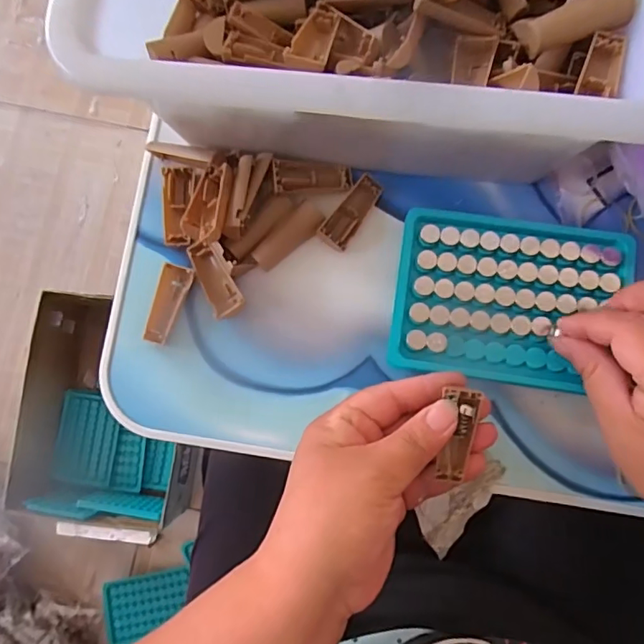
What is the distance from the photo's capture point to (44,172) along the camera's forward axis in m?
0.95

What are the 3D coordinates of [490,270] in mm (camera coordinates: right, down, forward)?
(98, -30, 298)

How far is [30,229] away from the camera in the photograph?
930 millimetres

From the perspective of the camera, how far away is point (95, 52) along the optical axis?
0.781 feet

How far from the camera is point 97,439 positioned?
0.82m

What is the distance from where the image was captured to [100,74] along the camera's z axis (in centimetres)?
24.1

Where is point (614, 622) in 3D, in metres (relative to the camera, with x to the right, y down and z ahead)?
(0.195, 0.200, 0.343)

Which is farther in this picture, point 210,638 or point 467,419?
point 467,419

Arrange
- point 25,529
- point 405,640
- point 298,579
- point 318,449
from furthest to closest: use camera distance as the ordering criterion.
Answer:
point 25,529 → point 405,640 → point 318,449 → point 298,579

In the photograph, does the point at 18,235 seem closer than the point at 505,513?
No

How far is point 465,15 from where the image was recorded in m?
0.27

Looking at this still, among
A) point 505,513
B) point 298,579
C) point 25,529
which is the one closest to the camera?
point 298,579

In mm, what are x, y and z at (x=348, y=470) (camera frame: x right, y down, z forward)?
(12, 69, 238)

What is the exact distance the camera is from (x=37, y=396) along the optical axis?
2.524 feet

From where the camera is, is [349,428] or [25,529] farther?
[25,529]

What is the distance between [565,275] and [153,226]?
258mm

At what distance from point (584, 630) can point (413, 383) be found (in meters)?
0.23

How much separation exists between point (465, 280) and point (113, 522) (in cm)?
62.6

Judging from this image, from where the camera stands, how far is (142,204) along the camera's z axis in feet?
1.10

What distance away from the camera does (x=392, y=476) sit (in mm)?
240

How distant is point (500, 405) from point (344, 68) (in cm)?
20.8

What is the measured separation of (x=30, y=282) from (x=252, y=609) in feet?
2.75

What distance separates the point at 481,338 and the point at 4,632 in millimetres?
766
